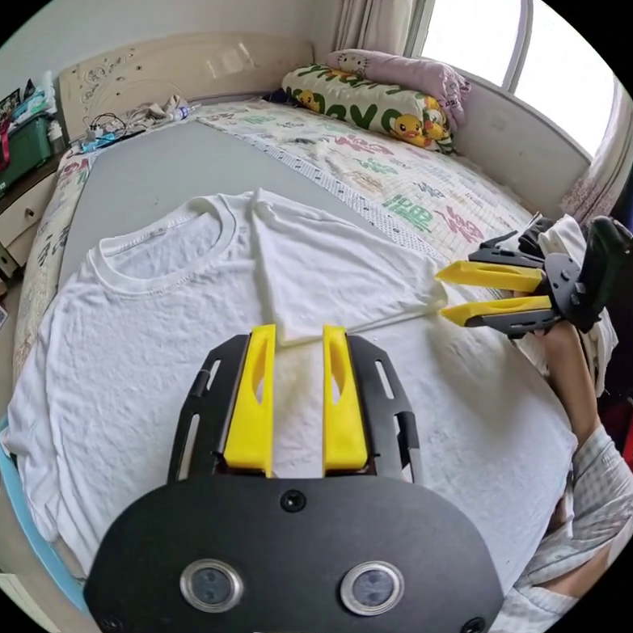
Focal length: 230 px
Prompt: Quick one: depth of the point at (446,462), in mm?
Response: 213 mm

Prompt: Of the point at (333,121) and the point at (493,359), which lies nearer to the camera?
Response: The point at (493,359)

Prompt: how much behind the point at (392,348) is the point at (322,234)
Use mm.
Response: 114 mm

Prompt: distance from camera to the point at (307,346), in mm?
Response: 275 mm

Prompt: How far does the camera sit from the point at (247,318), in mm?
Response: 284 mm

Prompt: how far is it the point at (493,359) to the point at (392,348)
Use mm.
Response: 195 mm

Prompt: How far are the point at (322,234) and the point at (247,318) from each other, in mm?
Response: 217 mm

